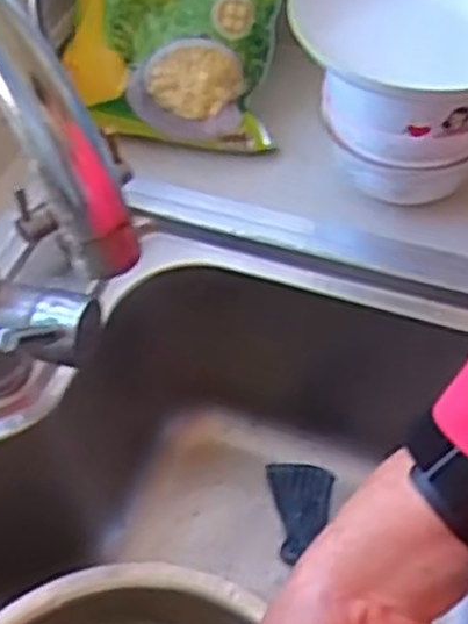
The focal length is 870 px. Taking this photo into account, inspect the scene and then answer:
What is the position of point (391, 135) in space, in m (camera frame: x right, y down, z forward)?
(0.104, -0.116, 0.570)

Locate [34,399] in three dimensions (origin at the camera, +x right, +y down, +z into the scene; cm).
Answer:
(-13.3, 5.8, 58.5)

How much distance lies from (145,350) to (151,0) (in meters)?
0.273

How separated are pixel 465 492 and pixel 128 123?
1.377 feet

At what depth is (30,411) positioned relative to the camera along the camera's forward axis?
0.568 metres

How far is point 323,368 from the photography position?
676 mm

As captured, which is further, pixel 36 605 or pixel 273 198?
pixel 273 198

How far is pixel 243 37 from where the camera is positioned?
0.660 m

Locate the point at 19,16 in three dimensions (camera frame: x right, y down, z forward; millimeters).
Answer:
(-66, -91, 261)

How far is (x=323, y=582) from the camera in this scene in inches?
15.00

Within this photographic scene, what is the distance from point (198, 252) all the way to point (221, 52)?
0.504ft

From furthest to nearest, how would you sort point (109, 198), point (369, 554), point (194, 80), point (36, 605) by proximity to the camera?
point (194, 80), point (36, 605), point (369, 554), point (109, 198)

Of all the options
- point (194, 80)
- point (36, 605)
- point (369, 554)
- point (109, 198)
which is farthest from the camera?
point (194, 80)

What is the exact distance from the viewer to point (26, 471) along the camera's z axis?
0.644 metres

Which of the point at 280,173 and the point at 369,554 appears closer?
the point at 369,554

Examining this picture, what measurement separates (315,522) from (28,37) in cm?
51.8

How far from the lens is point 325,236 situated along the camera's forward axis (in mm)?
630

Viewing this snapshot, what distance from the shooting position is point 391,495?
0.376 meters

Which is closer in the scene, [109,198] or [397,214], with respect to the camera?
[109,198]

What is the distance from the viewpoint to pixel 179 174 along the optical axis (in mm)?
672

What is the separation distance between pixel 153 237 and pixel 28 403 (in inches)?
6.05

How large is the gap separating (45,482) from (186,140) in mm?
281

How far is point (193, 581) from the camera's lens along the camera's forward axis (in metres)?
0.596
